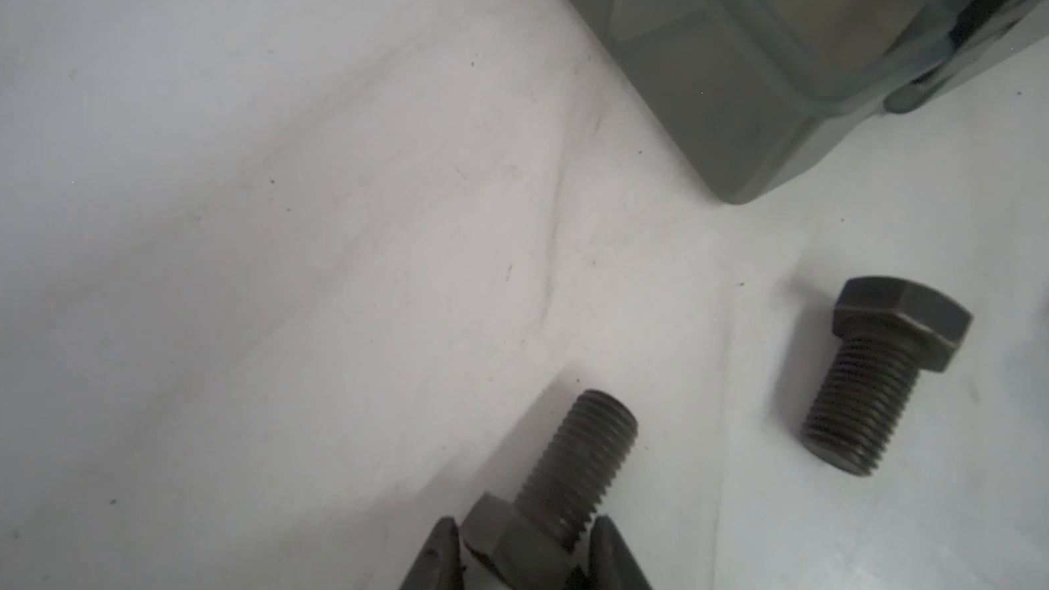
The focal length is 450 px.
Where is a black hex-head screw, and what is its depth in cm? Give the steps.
Location: (901, 326)
Endpoints: (828, 462), (918, 283)
Apparent span = √((918 - 828)² + (462 - 283)²) = 200 px
Actual span ≈ 4.0 cm
Depth = focal length × actual span / apparent span = 450 × 4.0 / 200 = 9.0 cm
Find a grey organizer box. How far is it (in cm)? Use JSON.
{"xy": [707, 11], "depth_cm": 9.6}
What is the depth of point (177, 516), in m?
0.099
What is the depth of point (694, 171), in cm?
13.2
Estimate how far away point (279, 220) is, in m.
0.124
